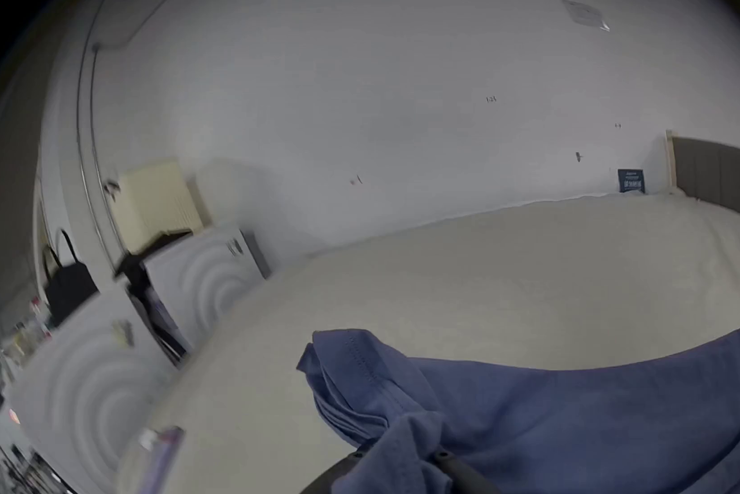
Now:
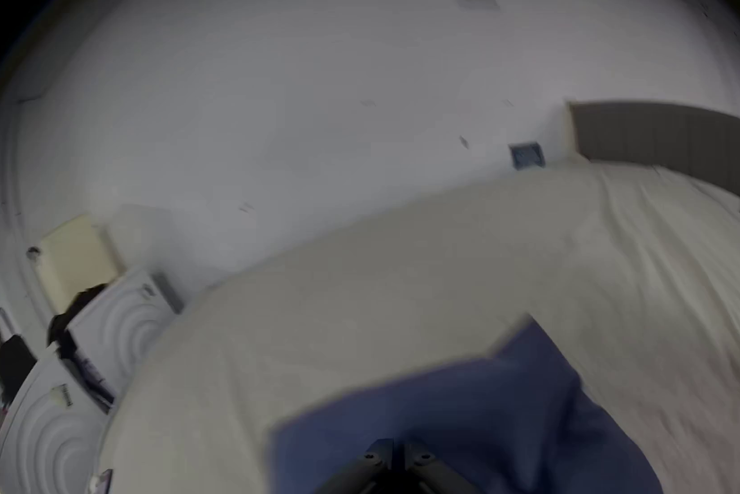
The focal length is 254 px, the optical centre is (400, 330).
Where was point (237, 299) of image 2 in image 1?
[357, 267]
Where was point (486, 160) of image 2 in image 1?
[596, 178]
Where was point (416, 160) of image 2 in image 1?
[534, 165]
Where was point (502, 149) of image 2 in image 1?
[610, 169]
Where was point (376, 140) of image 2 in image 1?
[498, 139]
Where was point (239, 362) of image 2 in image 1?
[404, 325]
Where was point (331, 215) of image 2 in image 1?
[445, 204]
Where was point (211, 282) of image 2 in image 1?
[305, 251]
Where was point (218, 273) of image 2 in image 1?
[315, 242]
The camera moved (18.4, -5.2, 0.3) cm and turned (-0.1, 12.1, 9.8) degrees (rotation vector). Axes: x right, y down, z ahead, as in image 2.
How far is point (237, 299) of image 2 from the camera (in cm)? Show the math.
Match in image 1: (357, 267)
Lens distortion: too large to triangulate
Depth by eye ~ 63.2 cm
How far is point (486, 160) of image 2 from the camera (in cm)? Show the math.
Match in image 1: (596, 178)
Lens distortion: too large to triangulate
Depth by eye ~ 94.1 cm
